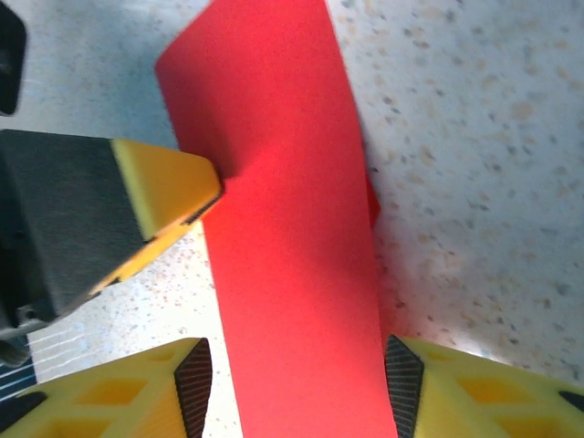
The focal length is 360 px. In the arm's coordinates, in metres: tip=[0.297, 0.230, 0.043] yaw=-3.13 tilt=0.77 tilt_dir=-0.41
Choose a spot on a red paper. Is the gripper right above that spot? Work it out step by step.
Red paper: pixel (254, 82)
Where the gripper would land: (369, 312)
Gap right in the image ≈ -0.051 m
Gap up in the image ≈ 0.081 m
Image right, in the arm's axes = (cos(yaw), sin(yaw)) = (cos(-3.13), sin(-3.13)) = (-1.000, -0.012)
Image up, in the arm's axes = (-sin(yaw), cos(yaw)) = (0.012, -1.000)
Move = gap right × image right + gap up × image up = -0.051 × (-1.000, -0.012) + 0.081 × (0.012, -1.000) = (0.052, -0.080) m
Target = tip + move = (0.297, 0.230) + (0.052, -0.080) = (0.349, 0.150) m
Distance to move = √(0.052² + (-0.080)²) = 0.095 m
Lined up (within 0.02 m)? 0.095 ≥ 0.02, so no
